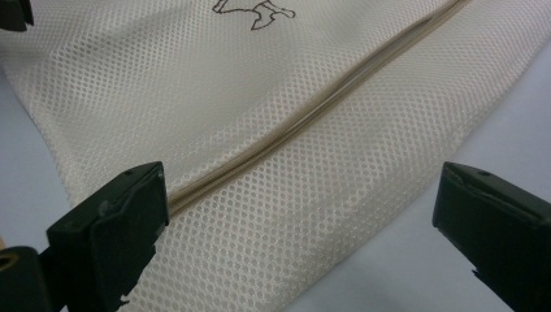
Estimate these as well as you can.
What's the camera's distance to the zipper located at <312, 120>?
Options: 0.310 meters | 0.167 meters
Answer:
0.167 meters
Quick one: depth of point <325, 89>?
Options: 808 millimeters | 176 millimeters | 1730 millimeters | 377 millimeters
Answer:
176 millimeters
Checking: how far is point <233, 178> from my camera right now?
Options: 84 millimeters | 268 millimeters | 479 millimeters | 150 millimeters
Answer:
150 millimeters
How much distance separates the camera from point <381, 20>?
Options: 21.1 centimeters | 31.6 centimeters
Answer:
21.1 centimeters
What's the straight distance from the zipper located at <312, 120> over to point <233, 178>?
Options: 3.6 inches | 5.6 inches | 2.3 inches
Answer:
2.3 inches
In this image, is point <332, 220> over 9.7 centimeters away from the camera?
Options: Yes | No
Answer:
Yes
